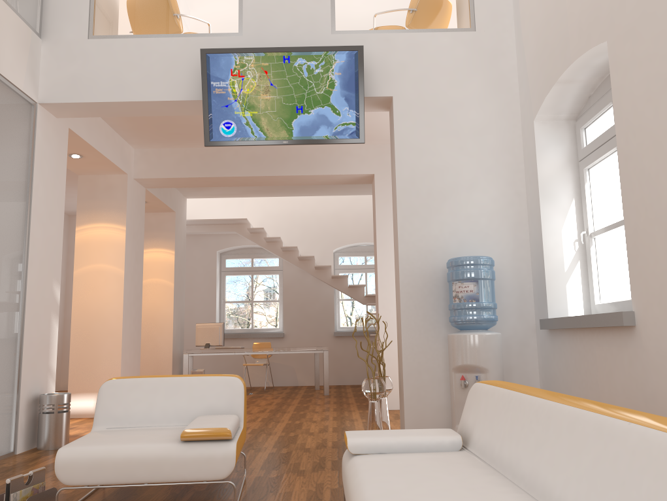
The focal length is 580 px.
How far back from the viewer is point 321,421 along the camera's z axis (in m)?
6.23

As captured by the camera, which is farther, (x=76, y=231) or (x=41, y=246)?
(x=76, y=231)

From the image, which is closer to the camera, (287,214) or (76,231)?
(76,231)

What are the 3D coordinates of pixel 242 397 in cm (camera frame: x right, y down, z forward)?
(-58, 93, 366)

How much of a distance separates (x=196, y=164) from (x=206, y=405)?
15.1ft

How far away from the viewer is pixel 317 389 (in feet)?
33.1

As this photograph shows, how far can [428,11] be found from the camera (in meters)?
5.28

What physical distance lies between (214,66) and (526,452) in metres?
4.07

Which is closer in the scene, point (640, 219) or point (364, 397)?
point (640, 219)

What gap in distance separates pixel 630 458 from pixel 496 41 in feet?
14.9

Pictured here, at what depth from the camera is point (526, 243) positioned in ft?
16.2

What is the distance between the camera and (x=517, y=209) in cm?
498

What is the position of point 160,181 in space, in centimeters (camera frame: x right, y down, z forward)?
(-231, -92, 772)

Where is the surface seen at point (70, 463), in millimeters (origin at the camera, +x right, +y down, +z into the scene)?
(-1335, 1078, 2937)

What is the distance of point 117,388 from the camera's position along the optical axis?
3633 mm

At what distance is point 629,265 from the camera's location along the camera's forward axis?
3.28 metres

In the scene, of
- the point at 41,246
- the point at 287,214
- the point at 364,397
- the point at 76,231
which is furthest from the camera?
the point at 287,214

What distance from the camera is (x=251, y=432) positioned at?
18.3 feet

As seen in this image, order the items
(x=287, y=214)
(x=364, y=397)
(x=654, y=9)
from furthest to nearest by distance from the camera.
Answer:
1. (x=287, y=214)
2. (x=364, y=397)
3. (x=654, y=9)

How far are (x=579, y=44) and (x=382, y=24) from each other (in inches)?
77.1

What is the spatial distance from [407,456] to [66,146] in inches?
185

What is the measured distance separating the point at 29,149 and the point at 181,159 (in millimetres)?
2687

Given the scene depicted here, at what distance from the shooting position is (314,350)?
917cm
